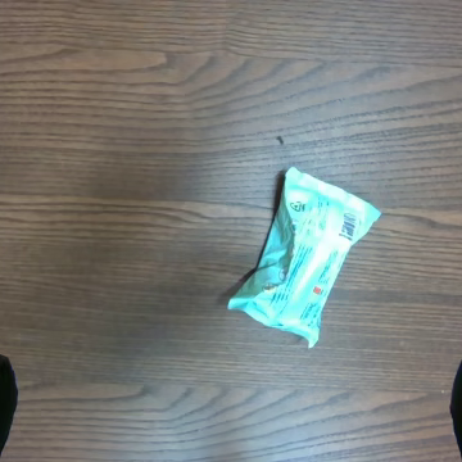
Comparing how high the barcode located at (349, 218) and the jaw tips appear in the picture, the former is higher.
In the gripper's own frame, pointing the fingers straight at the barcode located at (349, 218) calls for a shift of 9.7 centimetres right and 6.4 centimetres down.
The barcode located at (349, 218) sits 33.1 centimetres from the camera.
